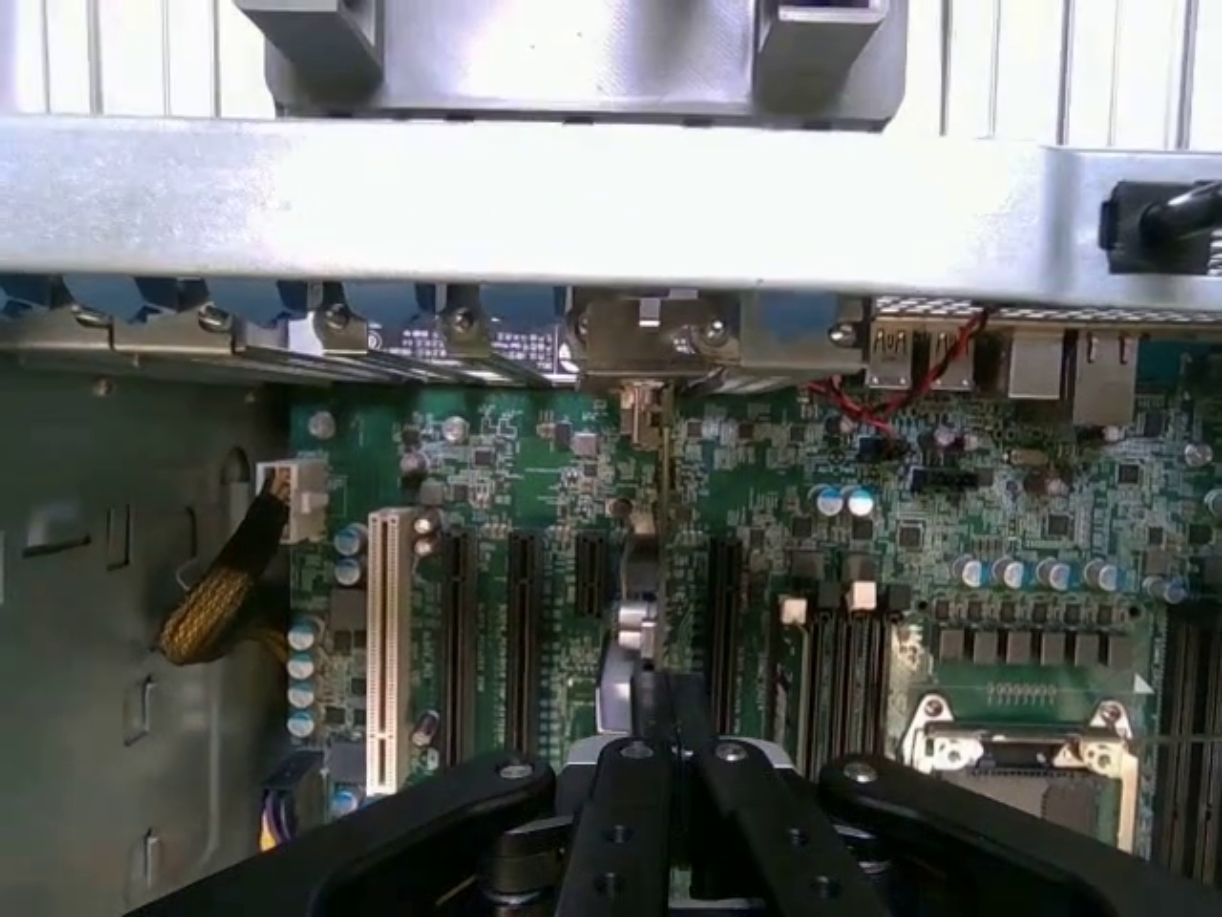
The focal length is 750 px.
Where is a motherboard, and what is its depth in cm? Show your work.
Location: (948, 591)
Edge pixels: (292, 587), (1193, 600)
Apparent size = √((1193 - 292)² + (600 - 587)²) = 901 px
Real size ≈ 27.9 cm
Distance = focal length × real size / apparent size = 750 × 27.9 / 901 = 23.2 cm
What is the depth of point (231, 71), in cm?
24.6
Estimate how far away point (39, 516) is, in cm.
14.3
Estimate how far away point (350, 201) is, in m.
0.078
